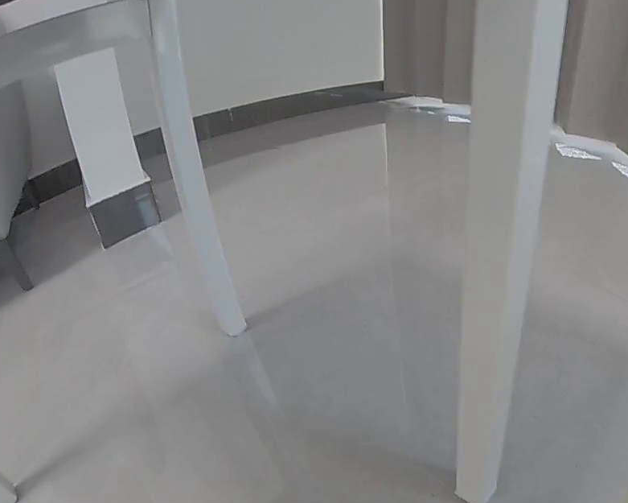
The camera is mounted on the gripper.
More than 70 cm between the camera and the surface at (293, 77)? Yes
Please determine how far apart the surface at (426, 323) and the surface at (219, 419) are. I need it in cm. About 26.4 cm
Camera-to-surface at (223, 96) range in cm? About 166.7 cm
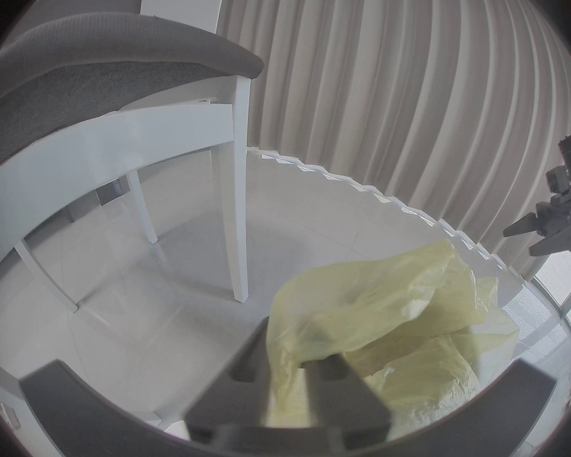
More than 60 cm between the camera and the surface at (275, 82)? Yes
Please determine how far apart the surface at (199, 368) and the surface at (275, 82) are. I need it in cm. About 167.1 cm
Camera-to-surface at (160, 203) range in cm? About 65.6 cm
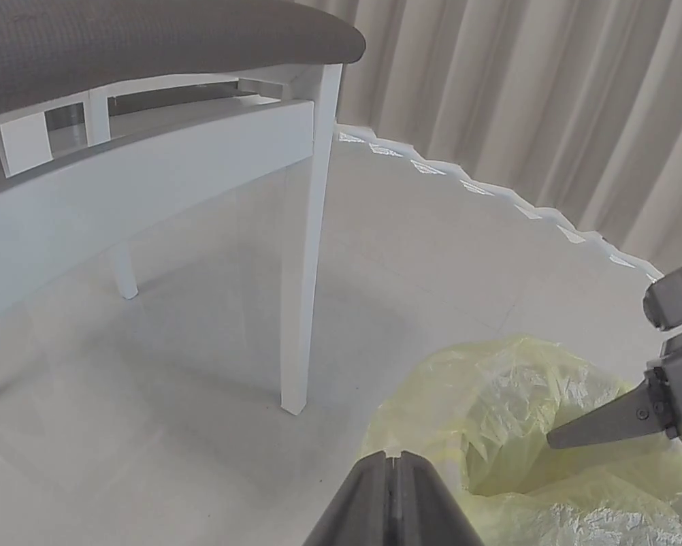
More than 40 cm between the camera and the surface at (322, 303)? Yes
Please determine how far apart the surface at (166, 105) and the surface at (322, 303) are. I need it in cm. About 156.0 cm
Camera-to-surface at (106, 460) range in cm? About 36.9 cm
